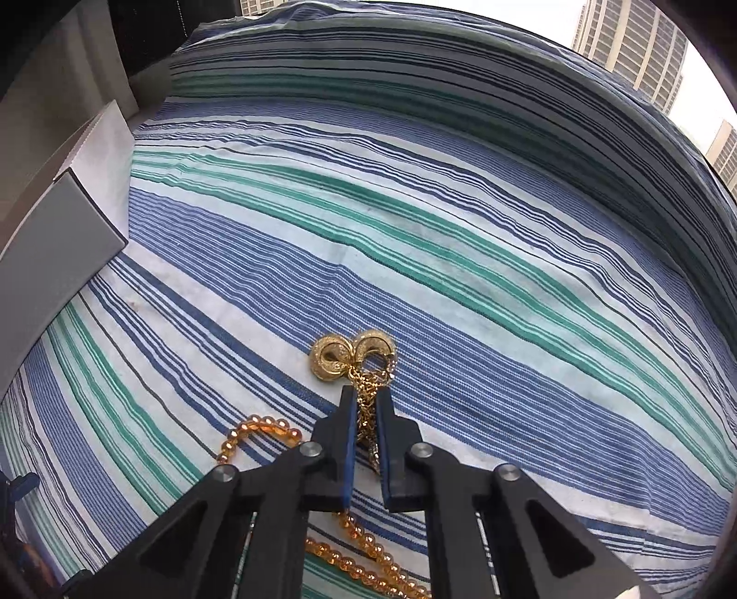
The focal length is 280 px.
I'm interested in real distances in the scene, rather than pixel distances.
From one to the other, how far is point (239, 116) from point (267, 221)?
0.766ft

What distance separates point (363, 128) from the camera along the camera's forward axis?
0.795 feet

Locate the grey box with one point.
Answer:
(60, 258)

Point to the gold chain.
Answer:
(366, 406)

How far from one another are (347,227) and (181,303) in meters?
0.126

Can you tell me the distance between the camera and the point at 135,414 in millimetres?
130

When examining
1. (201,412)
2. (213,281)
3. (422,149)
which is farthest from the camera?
(422,149)

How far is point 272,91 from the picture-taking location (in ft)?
0.923

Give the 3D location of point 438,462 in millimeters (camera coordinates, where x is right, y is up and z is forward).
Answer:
(20, -43, 73)

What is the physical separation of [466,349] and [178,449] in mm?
179

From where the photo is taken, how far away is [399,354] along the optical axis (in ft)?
0.491

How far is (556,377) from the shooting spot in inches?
5.58

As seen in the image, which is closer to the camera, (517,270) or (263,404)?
(263,404)

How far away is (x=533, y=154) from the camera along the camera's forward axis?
0.742 ft

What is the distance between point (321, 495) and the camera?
0.214ft

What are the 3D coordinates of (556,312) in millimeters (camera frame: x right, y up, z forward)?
(125, 2, 159)

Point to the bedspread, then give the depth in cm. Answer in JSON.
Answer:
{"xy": [461, 258], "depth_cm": 17.5}

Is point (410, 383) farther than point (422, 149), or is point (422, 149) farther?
point (422, 149)

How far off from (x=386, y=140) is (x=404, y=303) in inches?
6.85

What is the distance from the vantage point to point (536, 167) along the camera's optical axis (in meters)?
0.225
